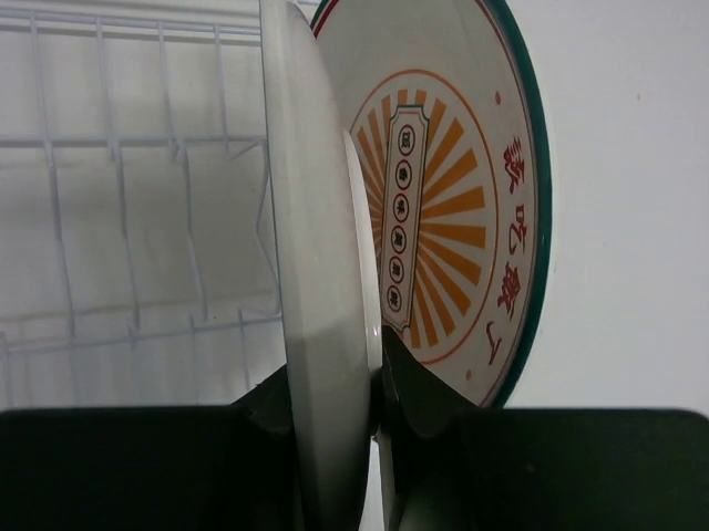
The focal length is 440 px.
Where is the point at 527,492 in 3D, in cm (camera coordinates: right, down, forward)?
(1.2, 1.6, 3.0)

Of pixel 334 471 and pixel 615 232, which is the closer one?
pixel 334 471

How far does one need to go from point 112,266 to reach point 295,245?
0.222 metres

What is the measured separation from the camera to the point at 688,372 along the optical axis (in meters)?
0.410

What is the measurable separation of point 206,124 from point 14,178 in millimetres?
107

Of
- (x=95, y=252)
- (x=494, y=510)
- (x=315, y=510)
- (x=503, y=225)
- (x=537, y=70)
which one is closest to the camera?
(x=494, y=510)

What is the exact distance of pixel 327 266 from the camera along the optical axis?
8.2 cm

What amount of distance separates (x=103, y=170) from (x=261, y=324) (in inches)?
5.13

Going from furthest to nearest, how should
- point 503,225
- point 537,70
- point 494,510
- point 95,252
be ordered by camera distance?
point 537,70
point 95,252
point 503,225
point 494,510

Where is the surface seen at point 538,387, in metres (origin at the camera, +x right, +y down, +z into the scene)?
(0.144, 0.096, 0.355)

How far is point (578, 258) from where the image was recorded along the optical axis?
14.26 inches

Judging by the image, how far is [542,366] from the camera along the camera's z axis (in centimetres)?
35.5

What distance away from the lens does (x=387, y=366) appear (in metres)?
0.103

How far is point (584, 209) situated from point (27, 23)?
0.398m

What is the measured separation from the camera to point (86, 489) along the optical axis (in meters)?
0.030

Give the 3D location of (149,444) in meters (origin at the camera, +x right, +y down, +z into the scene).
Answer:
(-0.016, 0.013, 0.032)

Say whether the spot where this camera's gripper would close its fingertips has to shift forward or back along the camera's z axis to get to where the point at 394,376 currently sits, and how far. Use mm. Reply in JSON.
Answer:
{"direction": "back", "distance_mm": 53}

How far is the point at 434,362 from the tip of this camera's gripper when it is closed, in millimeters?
37

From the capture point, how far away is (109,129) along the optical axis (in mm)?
249

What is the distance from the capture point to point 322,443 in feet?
0.259

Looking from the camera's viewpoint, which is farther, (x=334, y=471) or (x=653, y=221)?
(x=653, y=221)

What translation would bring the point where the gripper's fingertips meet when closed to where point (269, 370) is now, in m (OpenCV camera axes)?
(-0.058, 0.044, 0.137)

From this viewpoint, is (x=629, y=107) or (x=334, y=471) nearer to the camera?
(x=334, y=471)

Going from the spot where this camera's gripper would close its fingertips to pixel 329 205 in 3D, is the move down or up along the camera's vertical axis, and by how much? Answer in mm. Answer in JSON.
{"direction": "up", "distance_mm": 34}

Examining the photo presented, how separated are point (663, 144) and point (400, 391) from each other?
16.58 inches

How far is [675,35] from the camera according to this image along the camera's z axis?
38.6cm

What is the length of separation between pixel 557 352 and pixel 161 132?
1.100 ft
